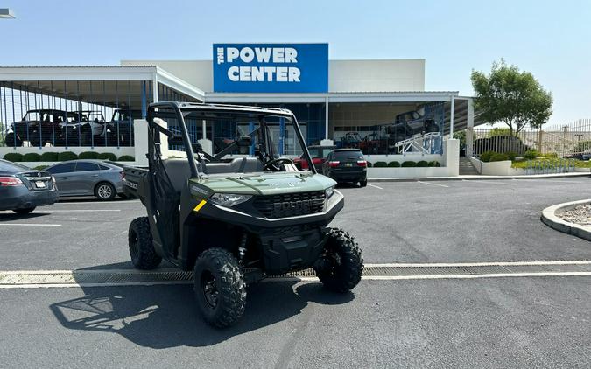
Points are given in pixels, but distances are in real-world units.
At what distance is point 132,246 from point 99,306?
1.53m

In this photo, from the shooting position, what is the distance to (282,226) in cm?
387

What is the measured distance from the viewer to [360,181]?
707 inches

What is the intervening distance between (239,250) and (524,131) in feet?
107

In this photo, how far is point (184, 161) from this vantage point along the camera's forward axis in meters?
4.79

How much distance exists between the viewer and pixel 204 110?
460 cm

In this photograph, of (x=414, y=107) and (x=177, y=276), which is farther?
(x=414, y=107)

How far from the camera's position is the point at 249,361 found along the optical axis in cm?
328

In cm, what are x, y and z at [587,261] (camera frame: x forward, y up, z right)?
(620, -111, 422)

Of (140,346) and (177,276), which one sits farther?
(177,276)

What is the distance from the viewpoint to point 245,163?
200 inches

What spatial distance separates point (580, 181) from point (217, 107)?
869 inches

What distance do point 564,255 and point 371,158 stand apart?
18.7 metres

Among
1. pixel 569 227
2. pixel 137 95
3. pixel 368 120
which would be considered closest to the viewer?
pixel 569 227

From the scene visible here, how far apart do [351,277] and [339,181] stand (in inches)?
530

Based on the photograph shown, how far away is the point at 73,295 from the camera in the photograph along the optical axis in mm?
4742

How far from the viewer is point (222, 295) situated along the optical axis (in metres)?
3.68

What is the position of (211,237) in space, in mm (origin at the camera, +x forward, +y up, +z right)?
(4344, -537, -851)

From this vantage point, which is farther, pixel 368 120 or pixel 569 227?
pixel 368 120

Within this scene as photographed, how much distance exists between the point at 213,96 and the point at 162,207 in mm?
22071

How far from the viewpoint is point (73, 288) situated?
16.3ft

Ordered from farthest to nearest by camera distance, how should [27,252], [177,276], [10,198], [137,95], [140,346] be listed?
1. [137,95]
2. [10,198]
3. [27,252]
4. [177,276]
5. [140,346]

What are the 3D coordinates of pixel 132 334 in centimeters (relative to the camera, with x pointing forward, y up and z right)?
(376, -132, -143)
